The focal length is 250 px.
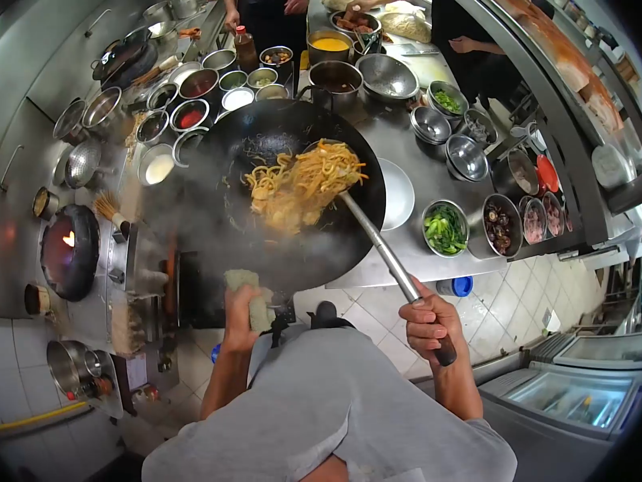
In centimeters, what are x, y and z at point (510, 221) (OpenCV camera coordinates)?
(62.3, -5.2, 62.8)

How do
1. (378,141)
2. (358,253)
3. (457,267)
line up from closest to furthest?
(358,253), (457,267), (378,141)

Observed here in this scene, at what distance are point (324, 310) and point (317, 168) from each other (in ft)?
3.481

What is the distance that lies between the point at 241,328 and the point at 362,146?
0.479 m

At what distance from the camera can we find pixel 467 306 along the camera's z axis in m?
1.517

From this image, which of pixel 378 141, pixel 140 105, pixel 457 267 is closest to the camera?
pixel 457 267

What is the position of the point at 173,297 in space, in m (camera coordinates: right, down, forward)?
(-0.824, 0.329, 1.189)

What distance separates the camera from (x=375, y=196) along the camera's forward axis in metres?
0.550

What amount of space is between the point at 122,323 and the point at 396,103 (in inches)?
50.01

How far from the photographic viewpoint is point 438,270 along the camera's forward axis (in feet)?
2.225

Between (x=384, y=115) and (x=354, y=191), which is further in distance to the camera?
(x=384, y=115)

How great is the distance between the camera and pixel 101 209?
0.671 m

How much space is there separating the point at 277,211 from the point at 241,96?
0.547 meters

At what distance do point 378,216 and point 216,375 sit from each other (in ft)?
1.520

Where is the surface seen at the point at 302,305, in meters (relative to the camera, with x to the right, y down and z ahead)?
(-0.100, 0.369, 1.377)

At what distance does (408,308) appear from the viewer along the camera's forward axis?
1.075 ft

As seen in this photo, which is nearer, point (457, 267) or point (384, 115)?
point (457, 267)

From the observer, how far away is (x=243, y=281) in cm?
42.0

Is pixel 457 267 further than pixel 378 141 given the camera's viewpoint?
No

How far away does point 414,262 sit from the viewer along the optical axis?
683 millimetres

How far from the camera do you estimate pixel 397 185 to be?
69.7 cm

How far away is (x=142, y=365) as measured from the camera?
38.10 inches

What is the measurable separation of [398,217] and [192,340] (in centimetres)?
141.7
